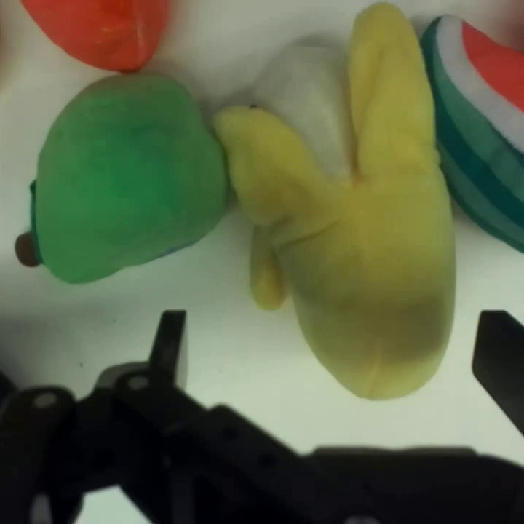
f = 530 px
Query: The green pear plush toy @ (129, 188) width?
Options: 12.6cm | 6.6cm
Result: 6.6cm
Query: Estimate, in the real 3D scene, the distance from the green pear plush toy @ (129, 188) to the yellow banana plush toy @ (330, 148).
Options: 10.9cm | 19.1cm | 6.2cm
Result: 6.2cm
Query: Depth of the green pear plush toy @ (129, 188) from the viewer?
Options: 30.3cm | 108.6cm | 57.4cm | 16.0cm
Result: 16.0cm
